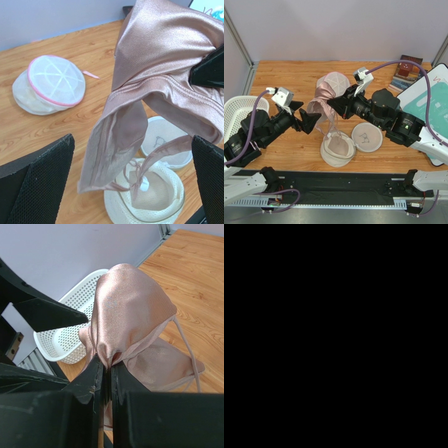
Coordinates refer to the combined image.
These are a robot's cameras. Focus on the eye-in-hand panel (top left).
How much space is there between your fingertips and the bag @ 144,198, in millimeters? It's 354 mm.
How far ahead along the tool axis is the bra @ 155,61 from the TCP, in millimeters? Estimated 31 mm.
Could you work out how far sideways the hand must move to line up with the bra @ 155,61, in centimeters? From here, 1.5 cm to the right.
